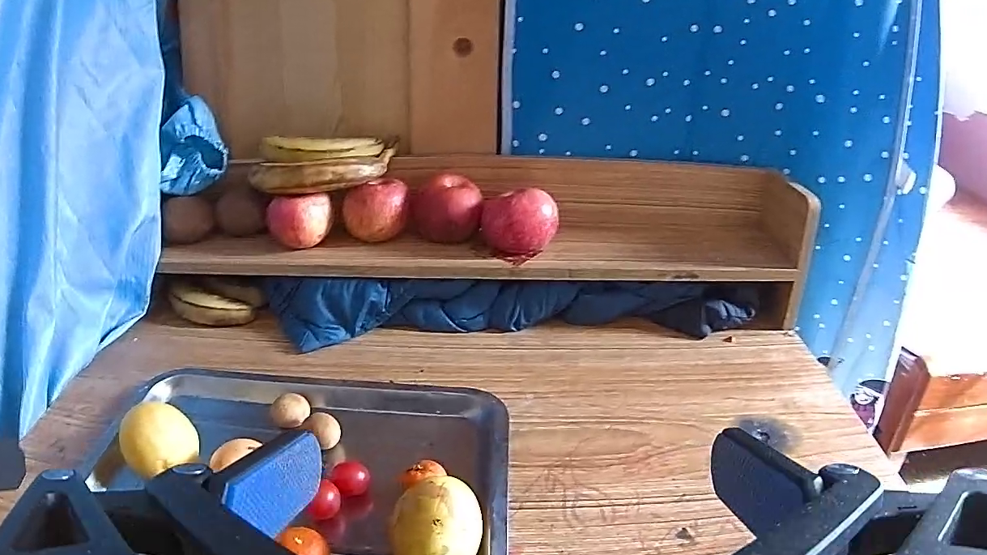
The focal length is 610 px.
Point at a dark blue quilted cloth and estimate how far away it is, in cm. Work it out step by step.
Location: (493, 309)
Edges: (274, 315), (758, 315)
Apparent size = 758 - 274 = 484 px
Real size ~ 47.5 cm
Depth = focal length * real size / apparent size = 610 * 47.5 / 484 = 59.9 cm
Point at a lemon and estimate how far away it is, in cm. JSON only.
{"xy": [157, 439], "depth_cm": 34.0}
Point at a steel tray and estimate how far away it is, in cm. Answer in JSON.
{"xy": [484, 419], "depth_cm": 44.4}
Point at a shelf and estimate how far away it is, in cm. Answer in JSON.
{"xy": [670, 248], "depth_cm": 58.3}
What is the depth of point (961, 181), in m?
2.41
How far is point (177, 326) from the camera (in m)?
0.55
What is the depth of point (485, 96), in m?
0.59
